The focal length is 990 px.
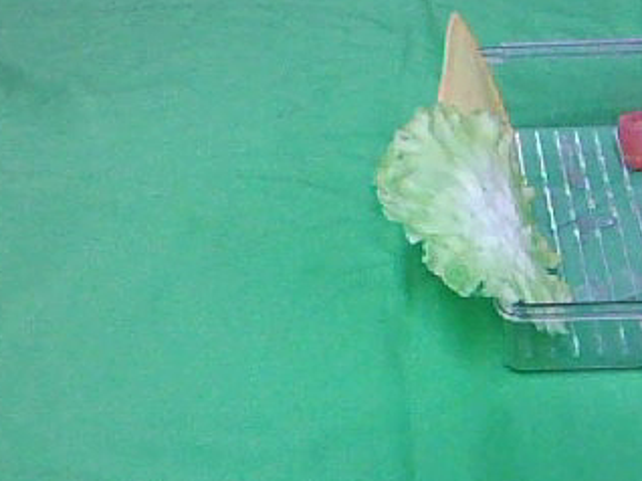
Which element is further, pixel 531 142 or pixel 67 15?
pixel 67 15

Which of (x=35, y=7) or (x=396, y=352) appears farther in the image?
(x=35, y=7)

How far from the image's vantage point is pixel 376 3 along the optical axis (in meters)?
0.67

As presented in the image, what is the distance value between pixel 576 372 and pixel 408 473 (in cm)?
9.2

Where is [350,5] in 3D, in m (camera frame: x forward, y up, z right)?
(0.666, 0.155, 0.020)

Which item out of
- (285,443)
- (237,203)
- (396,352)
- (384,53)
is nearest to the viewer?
(285,443)

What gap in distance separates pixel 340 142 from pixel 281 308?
12.5cm

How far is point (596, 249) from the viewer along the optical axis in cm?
49.2

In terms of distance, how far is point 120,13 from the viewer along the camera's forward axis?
0.68 metres

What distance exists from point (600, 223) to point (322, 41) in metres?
0.23

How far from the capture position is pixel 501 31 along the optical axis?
2.082 feet

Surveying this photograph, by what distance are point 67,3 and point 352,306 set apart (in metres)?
0.33

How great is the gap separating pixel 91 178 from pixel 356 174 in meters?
0.14

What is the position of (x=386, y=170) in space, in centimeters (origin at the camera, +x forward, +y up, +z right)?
(43.6, 3.0, 2.9)

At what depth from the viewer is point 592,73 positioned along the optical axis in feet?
1.78

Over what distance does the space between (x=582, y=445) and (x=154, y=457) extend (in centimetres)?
18.2

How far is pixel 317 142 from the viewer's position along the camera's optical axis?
1.864 ft

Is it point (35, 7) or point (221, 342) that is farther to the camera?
point (35, 7)

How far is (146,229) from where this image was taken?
0.53 m

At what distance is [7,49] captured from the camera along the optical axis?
65.4 cm

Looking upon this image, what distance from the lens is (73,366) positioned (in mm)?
469

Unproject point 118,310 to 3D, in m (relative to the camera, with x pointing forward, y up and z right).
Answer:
(0.491, -0.034, -0.097)

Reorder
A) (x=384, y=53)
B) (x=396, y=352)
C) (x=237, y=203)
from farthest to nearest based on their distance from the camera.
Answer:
(x=384, y=53) → (x=237, y=203) → (x=396, y=352)
